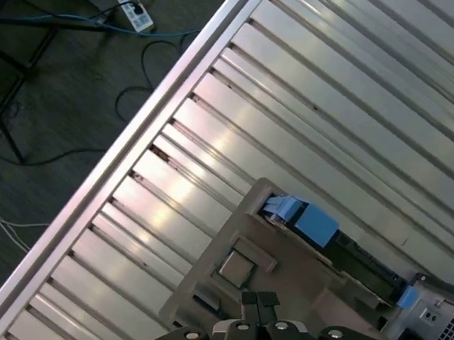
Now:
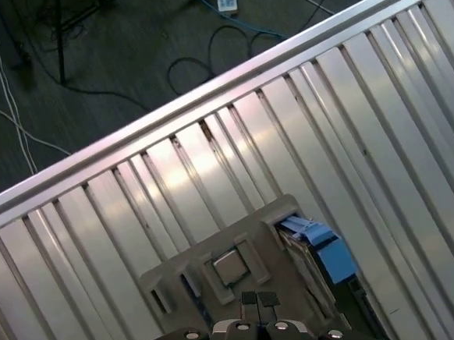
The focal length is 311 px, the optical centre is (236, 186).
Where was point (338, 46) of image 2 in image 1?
[247, 21]
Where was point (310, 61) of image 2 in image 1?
[227, 46]
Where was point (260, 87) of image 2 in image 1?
[192, 91]
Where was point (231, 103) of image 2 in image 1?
[171, 117]
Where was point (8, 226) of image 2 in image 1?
[16, 322]
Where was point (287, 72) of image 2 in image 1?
[211, 66]
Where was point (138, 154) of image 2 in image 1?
[107, 202]
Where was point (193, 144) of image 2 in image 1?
[153, 171]
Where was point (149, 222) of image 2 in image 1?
[145, 261]
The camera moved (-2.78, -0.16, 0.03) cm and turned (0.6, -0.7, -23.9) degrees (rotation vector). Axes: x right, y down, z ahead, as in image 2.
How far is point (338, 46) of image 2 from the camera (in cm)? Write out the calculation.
In image 1: (247, 21)
Lens distortion: small
With the camera's turn undone = (247, 21) rotated by (-0.6, 0.7, 23.9) degrees = (316, 44)
Parallax in x = 316 - 338 = -22 px
Pixels from centre = 316 - 236 = 80 px
Depth = (focal length × move right - pixels from centre × move ahead) / parallax = (311 × (-2.78) - 80 × 0.03) / (-22) = (-864.58 - 2.4) / (-22) = -866.98 / (-22) = 39.4 cm
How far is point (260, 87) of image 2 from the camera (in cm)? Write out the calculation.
In image 1: (192, 91)
Lens distortion: small
With the camera's turn undone = (192, 91) rotated by (-0.6, 0.7, 23.9) degrees = (237, 86)
Parallax in x = 237 - 260 = -23 px
Pixels from centre = 237 - 236 = 1 px
Depth = (focal length × move right - pixels from centre × move ahead) / parallax = (311 × (-2.78) - 1 × 0.03) / (-23) = (-864.58 - 0.03) / (-23) = -864.61 / (-23) = 37.6 cm
